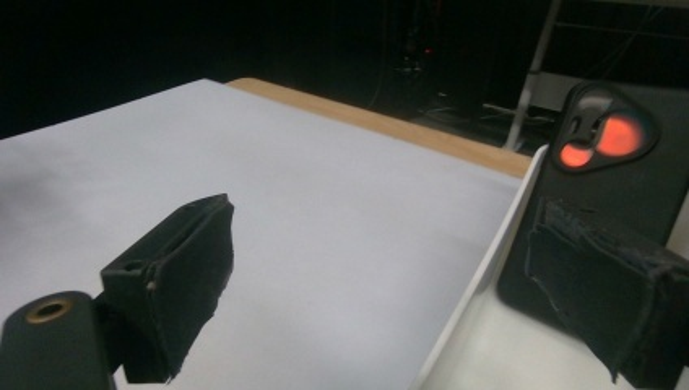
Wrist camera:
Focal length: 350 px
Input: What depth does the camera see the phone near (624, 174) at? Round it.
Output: around 22 centimetres
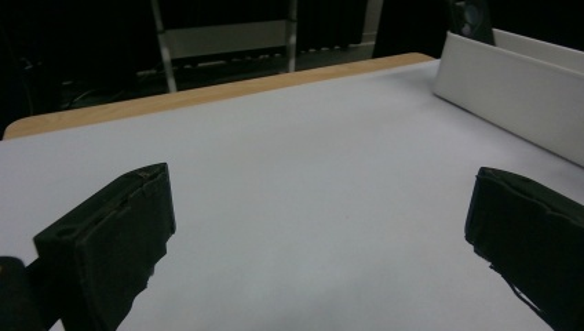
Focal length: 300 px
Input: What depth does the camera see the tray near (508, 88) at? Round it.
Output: around 38 centimetres
